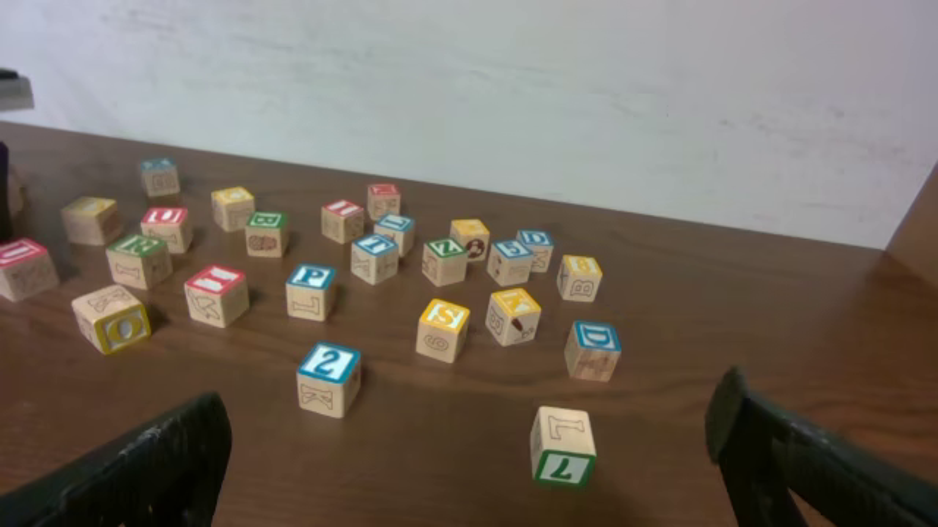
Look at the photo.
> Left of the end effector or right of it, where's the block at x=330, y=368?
Left for the block at x=330, y=368.
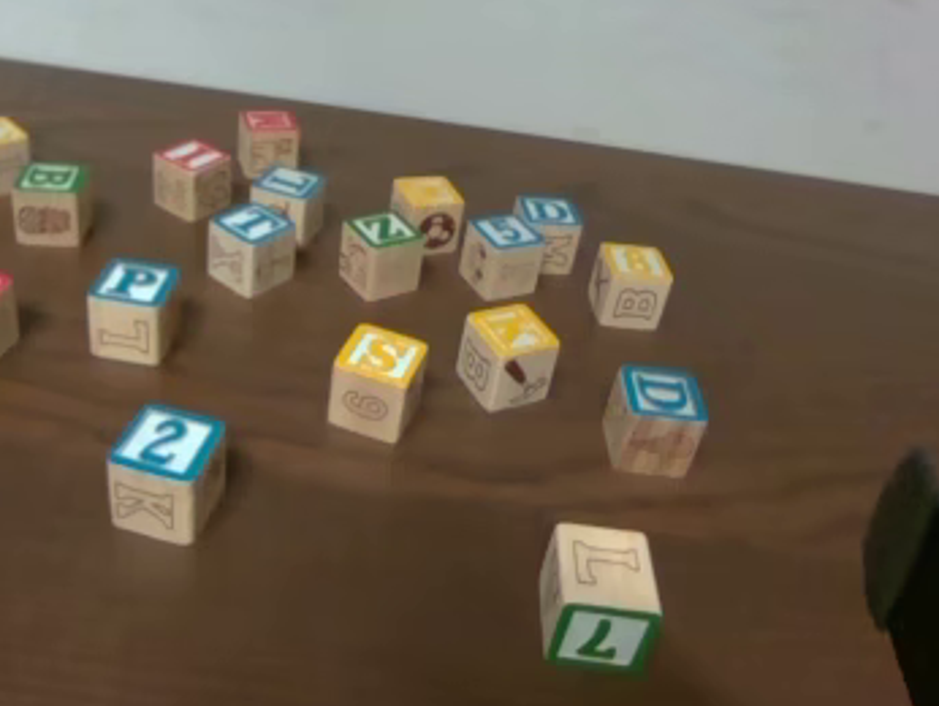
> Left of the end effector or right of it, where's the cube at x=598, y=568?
Right for the cube at x=598, y=568.
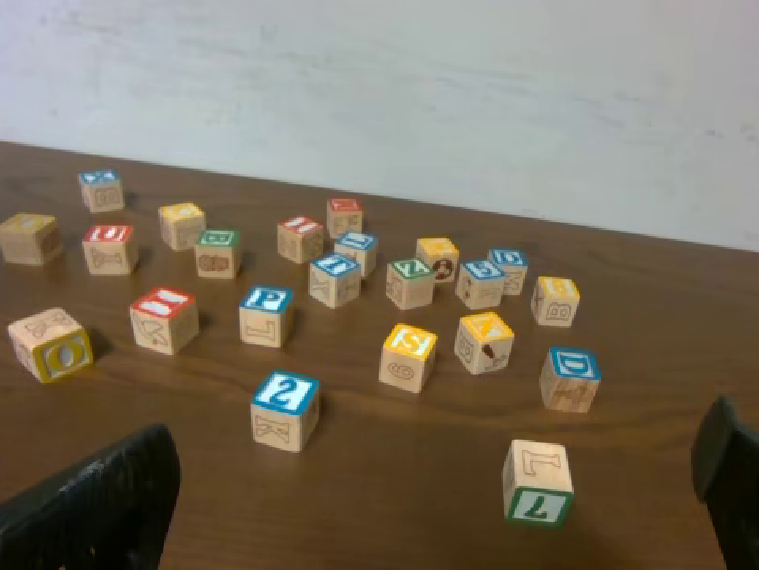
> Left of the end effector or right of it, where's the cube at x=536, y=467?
Right for the cube at x=536, y=467.
